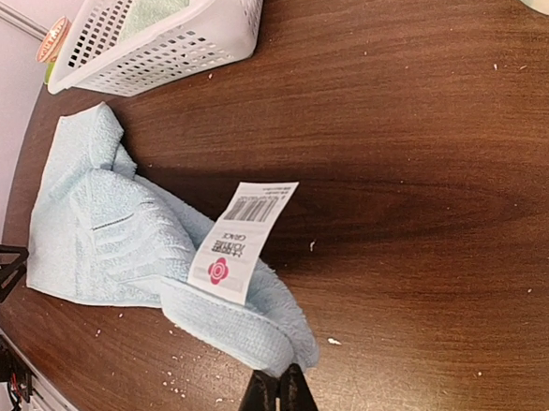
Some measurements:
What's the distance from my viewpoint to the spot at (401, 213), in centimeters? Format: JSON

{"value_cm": 19.7}

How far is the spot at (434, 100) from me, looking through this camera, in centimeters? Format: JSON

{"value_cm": 20.1}

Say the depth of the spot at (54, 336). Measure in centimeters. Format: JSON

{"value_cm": 34.9}

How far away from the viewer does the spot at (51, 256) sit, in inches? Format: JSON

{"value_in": 14.8}

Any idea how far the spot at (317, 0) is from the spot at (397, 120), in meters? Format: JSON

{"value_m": 0.161}

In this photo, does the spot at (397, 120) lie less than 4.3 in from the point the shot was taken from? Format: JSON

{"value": false}

